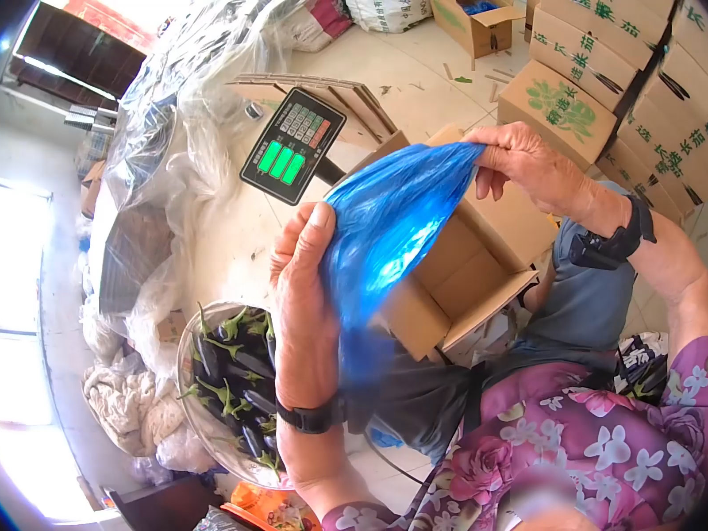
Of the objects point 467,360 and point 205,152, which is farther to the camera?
point 205,152

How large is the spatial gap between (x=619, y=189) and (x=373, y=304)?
39.3 centimetres

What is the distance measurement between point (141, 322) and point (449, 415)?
4.193 feet

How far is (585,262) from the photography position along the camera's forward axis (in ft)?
0.72

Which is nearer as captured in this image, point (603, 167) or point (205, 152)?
point (603, 167)

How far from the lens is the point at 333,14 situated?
844 mm

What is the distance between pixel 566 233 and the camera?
298 mm

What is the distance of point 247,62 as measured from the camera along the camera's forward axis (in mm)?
897

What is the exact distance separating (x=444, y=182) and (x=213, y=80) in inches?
50.89

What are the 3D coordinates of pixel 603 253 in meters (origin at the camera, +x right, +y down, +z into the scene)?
(0.270, -0.008, 0.202)

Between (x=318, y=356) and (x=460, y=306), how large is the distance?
1.589 ft

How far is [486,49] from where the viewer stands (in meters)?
0.66

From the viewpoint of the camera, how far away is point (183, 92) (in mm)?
929

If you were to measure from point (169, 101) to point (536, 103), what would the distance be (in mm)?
1608

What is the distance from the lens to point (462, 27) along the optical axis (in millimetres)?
610

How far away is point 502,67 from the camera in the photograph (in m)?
0.67

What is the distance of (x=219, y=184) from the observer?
1050 millimetres

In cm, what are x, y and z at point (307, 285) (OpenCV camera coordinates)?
(-3.4, 1.5, 19.7)

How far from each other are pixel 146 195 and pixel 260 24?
99.8 centimetres

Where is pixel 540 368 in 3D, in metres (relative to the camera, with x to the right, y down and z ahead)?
(0.286, 0.167, 0.329)

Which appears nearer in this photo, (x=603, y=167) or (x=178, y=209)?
(x=603, y=167)
